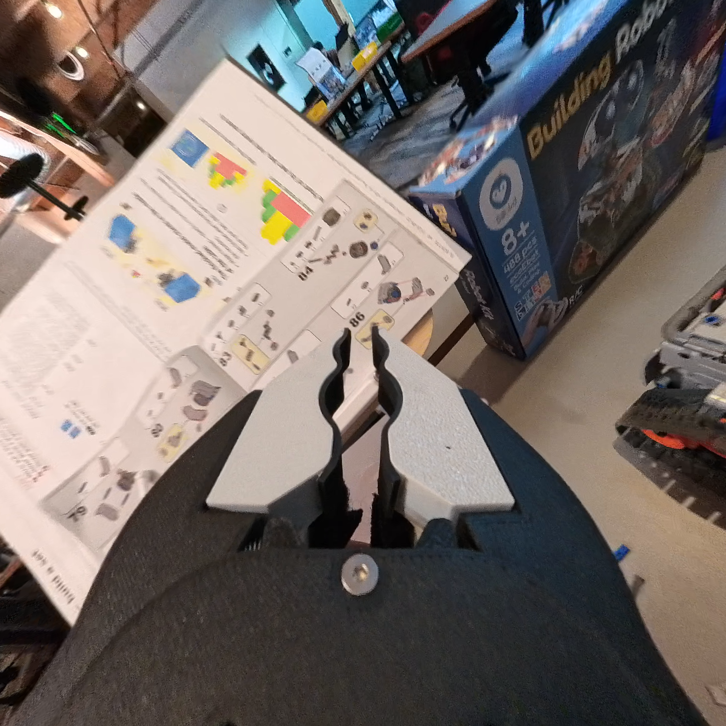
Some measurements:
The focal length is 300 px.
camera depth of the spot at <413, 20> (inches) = 85.9
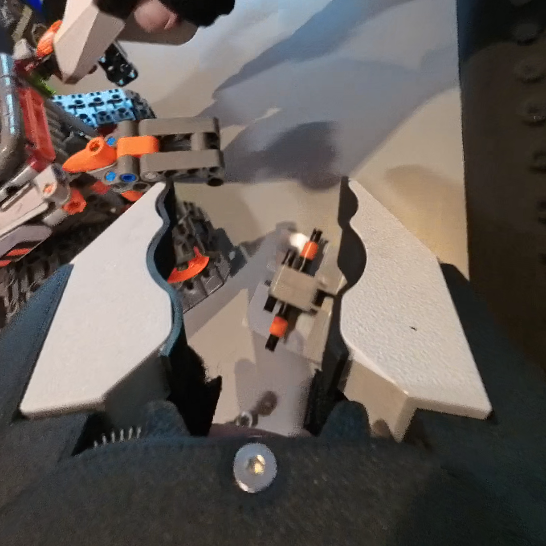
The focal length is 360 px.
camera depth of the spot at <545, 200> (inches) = 5.4
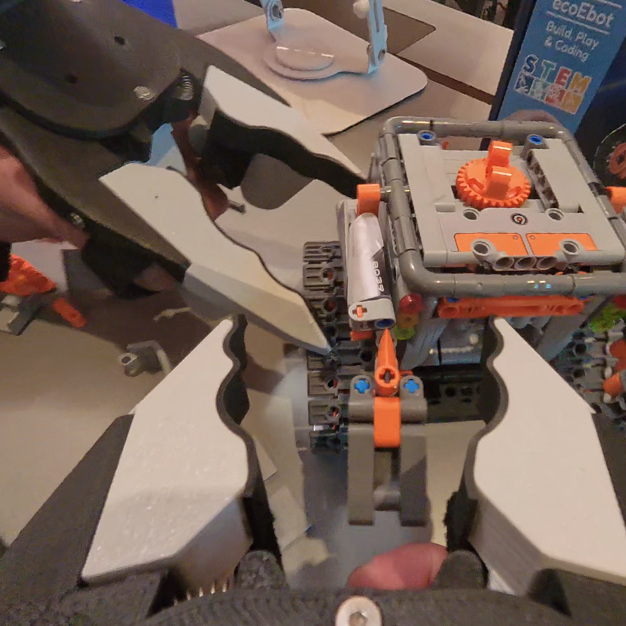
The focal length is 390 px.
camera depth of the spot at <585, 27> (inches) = 9.3
